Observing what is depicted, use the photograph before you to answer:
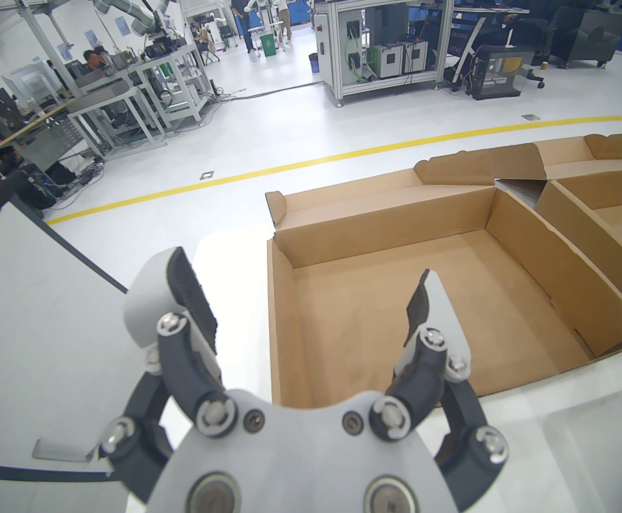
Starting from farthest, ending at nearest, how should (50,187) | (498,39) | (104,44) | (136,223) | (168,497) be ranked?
(104,44)
(50,187)
(498,39)
(136,223)
(168,497)

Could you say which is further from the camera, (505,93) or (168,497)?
(505,93)

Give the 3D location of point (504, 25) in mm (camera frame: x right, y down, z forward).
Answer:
(2109, -2464, 2100)

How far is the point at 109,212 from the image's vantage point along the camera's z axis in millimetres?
2111

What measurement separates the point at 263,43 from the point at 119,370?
6.62 m

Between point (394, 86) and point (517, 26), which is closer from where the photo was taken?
point (517, 26)

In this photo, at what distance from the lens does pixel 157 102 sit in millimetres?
2988

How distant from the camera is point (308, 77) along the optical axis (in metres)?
3.68

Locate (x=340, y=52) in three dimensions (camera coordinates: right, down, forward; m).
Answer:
(0.391, -2.188, 2.351)

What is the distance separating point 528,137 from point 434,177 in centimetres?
219.9

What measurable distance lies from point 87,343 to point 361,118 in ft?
9.22

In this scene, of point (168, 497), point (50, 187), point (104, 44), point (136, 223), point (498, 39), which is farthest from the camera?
point (104, 44)

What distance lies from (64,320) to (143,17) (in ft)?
11.96

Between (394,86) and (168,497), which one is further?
(394,86)

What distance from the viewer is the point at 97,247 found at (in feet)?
5.78

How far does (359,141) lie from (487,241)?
2.11 meters

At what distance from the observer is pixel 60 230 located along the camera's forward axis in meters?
2.08

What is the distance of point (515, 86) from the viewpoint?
2354 millimetres

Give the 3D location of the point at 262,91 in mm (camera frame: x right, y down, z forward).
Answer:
(-665, -2724, 3670)

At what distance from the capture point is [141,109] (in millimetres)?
2972

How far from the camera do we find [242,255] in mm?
400

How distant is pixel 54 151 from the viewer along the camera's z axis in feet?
8.75

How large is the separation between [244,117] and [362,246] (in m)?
3.46
